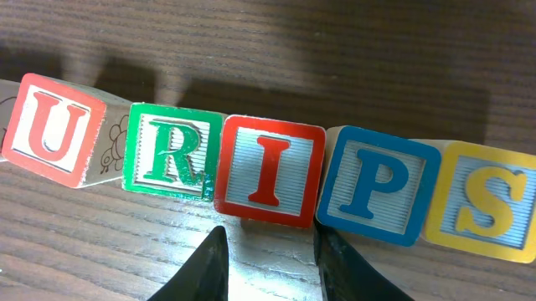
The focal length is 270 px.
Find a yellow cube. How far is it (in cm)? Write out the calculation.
Position in the image: (481, 221)
Edges: (477, 145), (477, 253)
Size in the image = 253 − 145 = 108 px
Real size ≈ 3.0 cm
Depth = focal length × real size / size in the image = 270 × 3.0 / 108 = 7.5 cm
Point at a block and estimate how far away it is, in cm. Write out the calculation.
Position in the image: (272, 149)
Edges: (219, 163), (319, 178)
Size in the image = √((319 − 219)² + (178 − 163)²) = 101 px
Real size ≈ 3.0 cm
Depth = focal length × real size / size in the image = 270 × 3.0 / 101 = 8.0 cm
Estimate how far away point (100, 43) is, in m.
0.12
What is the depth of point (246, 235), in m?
0.11
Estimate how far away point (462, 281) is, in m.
0.10
